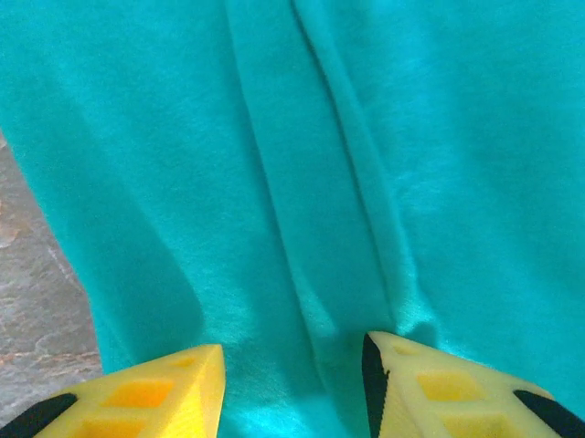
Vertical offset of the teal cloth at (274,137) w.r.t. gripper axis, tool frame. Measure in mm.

53 up

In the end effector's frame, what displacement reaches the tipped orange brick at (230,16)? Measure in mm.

Tipped orange brick not found.

